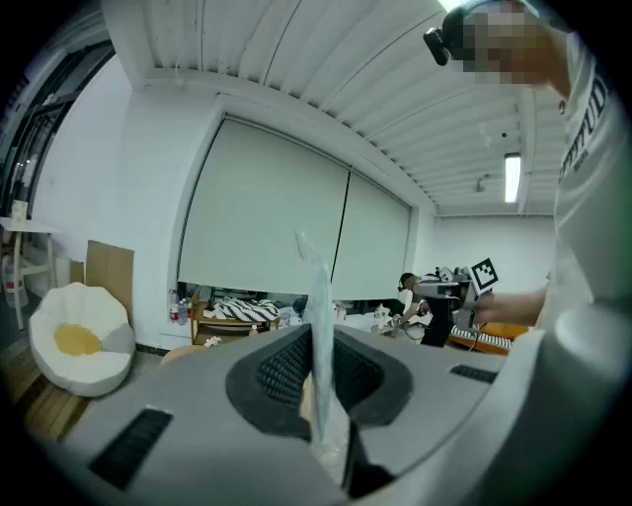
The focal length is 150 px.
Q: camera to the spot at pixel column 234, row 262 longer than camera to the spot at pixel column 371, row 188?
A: No
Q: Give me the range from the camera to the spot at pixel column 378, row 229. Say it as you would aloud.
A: Two hundred thirty-four centimetres
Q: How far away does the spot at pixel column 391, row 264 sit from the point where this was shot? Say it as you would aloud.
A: Two hundred fifty-eight centimetres
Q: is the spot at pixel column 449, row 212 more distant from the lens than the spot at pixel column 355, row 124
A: Yes
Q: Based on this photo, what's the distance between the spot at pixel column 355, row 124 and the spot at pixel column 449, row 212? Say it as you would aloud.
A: Two hundred ninety-eight centimetres
